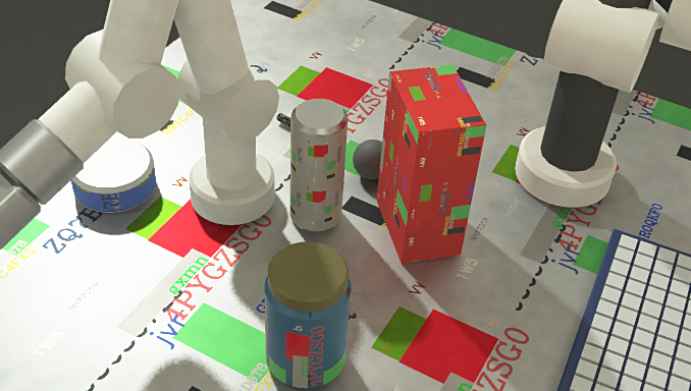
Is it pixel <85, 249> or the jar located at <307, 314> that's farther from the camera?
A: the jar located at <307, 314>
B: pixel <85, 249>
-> B
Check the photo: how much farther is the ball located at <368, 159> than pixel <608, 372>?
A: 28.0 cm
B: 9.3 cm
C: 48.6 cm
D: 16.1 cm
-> D
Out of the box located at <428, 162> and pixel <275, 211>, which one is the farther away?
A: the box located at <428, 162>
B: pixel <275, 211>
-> B
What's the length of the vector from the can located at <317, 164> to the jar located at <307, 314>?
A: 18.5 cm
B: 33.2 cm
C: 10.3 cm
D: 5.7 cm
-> A
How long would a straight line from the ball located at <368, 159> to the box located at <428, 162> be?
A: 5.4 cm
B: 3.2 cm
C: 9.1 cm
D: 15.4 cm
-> D
